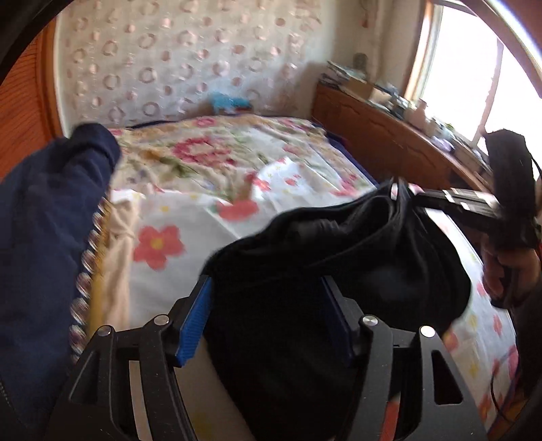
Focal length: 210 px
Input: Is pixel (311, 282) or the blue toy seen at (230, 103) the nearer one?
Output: pixel (311, 282)
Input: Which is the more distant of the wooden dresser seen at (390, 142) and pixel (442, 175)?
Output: the wooden dresser seen at (390, 142)
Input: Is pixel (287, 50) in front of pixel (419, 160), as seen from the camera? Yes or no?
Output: no
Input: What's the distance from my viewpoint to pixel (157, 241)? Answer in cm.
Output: 19.0 cm
